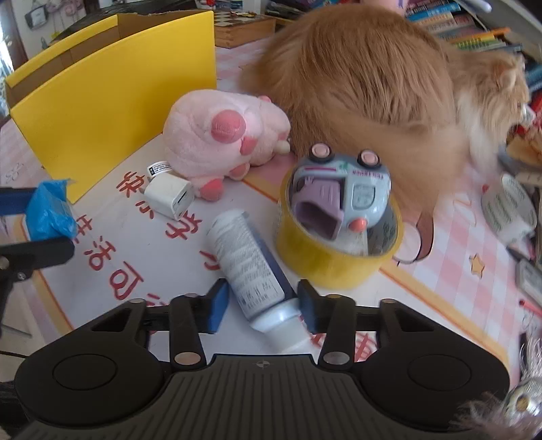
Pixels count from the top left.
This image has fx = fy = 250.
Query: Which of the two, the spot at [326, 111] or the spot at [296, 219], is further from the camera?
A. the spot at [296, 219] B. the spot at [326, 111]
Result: B
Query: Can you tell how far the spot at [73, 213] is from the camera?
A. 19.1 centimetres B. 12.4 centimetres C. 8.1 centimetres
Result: A
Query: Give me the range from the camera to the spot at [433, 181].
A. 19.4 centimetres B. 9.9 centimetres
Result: A
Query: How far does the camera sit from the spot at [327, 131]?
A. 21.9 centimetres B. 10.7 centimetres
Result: A
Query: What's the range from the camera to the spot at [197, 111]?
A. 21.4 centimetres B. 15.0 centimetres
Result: B
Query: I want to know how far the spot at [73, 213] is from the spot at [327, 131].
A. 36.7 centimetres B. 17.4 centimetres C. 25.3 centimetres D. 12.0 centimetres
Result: C
